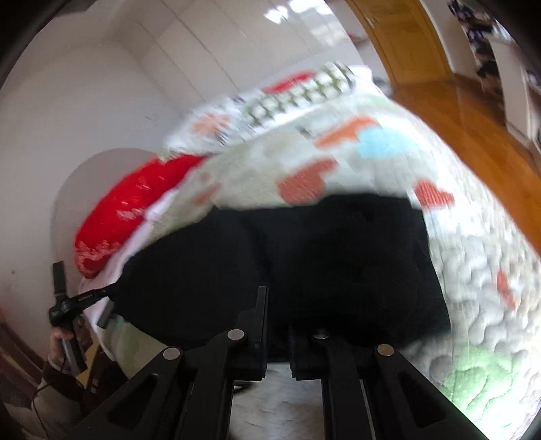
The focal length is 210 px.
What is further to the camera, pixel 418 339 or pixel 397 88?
pixel 397 88

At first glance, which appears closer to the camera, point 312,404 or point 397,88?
point 312,404

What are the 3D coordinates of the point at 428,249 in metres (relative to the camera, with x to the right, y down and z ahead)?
(0.115, 0.007, 0.122)

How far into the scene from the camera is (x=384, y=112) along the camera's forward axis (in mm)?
302

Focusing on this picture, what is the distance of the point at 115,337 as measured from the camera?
306mm

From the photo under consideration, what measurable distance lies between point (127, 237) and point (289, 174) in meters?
0.90

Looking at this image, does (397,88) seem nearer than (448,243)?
No

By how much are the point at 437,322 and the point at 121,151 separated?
2.22m

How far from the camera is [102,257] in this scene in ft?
2.63

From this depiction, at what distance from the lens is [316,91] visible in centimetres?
52.3

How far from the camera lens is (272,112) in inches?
24.40

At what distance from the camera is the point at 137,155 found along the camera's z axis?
161.4 cm

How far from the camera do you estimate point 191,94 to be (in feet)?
6.10

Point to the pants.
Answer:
(304, 264)

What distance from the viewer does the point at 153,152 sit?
70.13 inches

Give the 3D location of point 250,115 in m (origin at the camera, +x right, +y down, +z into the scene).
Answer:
(-0.075, -0.444, 0.650)

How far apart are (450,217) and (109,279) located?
98.9 cm

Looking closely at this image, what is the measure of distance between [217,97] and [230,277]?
7.846 ft
